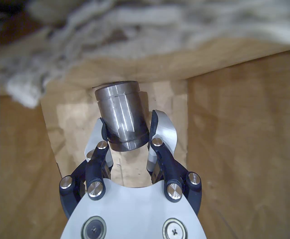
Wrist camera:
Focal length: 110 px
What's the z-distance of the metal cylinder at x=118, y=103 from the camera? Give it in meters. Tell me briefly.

The distance between the lens and the metal cylinder at x=118, y=103 is 0.109 m.

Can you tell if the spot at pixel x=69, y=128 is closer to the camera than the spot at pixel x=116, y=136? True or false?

False.

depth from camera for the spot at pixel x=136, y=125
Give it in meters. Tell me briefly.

Relative to the camera, the spot at pixel x=136, y=125 sits at a depth of 0.115 m.

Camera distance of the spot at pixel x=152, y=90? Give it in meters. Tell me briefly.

The depth of the spot at pixel x=152, y=90 is 0.164 m.

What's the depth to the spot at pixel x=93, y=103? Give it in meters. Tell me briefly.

The distance from the camera to the spot at pixel x=93, y=103 is 0.164 m.

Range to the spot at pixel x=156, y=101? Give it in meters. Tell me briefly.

From the lens, the spot at pixel x=156, y=101 is about 0.166 m away.

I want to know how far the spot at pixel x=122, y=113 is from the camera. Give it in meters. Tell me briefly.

From the viewpoint of this photo, the spot at pixel x=122, y=113 is 0.110 m away.

